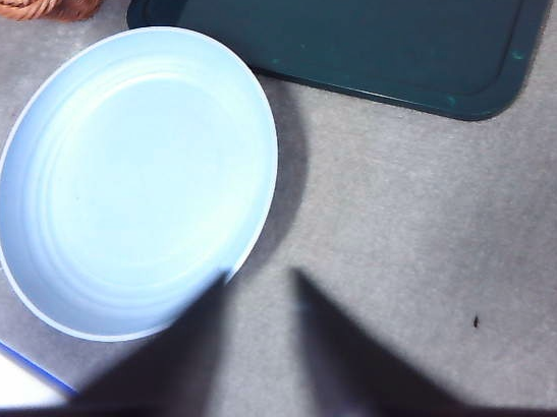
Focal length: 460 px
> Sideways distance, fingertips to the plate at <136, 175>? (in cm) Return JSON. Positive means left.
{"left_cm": 8.4}
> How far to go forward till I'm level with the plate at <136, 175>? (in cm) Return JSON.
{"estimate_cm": 18.6}
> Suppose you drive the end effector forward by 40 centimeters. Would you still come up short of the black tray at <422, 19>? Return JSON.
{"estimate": false}
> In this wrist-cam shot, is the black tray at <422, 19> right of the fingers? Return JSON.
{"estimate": true}
